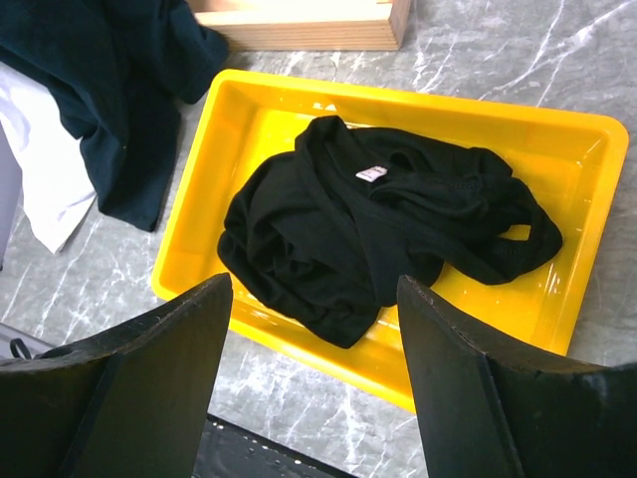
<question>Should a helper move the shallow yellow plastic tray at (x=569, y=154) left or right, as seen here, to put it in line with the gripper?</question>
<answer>left</answer>
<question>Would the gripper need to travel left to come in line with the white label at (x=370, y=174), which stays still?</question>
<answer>no</answer>
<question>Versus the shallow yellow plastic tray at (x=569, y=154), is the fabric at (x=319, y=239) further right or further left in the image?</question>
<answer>left</answer>
